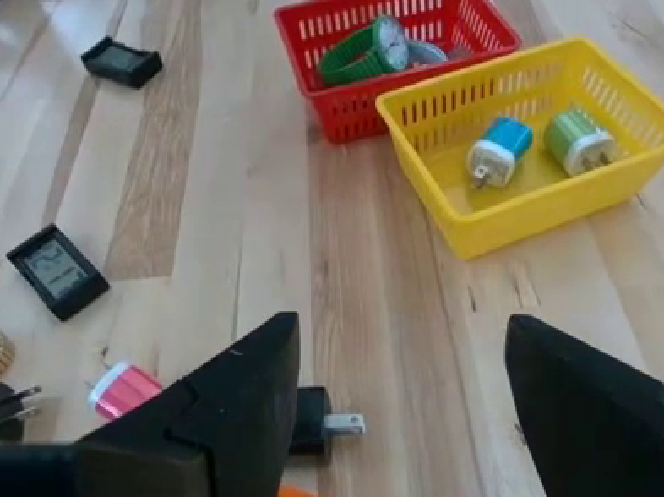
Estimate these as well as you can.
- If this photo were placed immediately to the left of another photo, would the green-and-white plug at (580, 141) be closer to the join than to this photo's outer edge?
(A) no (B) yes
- (B)
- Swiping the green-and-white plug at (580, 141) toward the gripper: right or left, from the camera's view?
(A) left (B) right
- (A)
